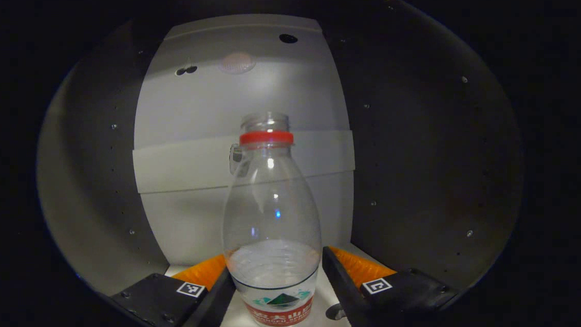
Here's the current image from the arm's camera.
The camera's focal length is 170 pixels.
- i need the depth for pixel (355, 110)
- That's 0.240 m.
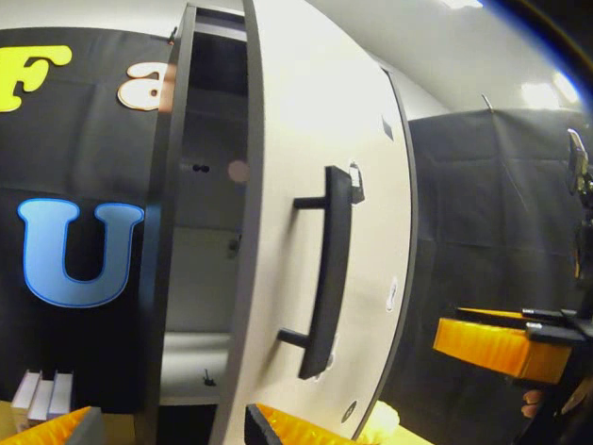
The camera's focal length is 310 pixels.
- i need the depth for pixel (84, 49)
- That's 0.616 m.
